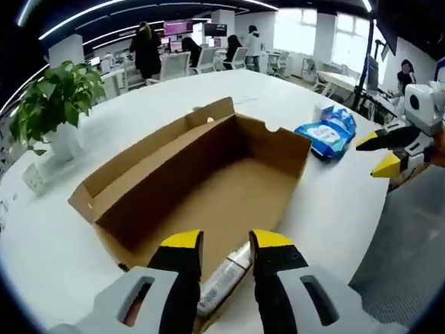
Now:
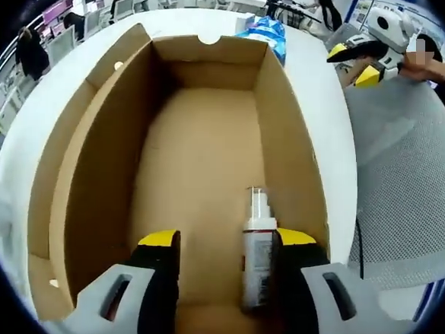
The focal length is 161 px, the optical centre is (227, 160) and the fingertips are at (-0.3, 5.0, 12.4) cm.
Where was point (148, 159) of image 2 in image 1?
[200, 193]
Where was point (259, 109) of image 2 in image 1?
[291, 193]
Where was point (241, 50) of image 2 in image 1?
[291, 143]
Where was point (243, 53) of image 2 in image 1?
[293, 145]
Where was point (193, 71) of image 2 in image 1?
[259, 148]
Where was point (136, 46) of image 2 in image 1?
[224, 113]
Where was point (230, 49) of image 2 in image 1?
[284, 139]
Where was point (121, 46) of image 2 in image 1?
[215, 108]
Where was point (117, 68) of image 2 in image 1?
[209, 121]
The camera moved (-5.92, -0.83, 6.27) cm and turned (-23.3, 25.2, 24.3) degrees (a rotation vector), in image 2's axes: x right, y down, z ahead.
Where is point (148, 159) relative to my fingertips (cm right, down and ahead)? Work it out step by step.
Same point in image 1: (200, 193)
Lens distortion: too large to triangulate
Depth: about 16.9 cm
Right of the camera: about -9.1 cm
Down from the camera: about -0.2 cm
Offset = (right, down, depth) - fingertips = (-9.1, -0.2, 16.9) - (-0.3, 5.0, 12.4) = (-8.8, -5.2, 4.5) cm
Between the fingers? no
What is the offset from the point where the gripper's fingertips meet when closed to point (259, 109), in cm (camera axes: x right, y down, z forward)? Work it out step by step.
Same point in image 1: (291, 193)
Lens distortion: too large to triangulate
Depth: about 20.7 cm
Right of the camera: about 4.2 cm
Down from the camera: about -6.9 cm
Offset = (right, down, depth) - fingertips = (4.2, -6.9, 20.7) - (-0.3, 5.0, 12.4) = (4.5, -11.9, 8.3) cm
Between the fingers? no
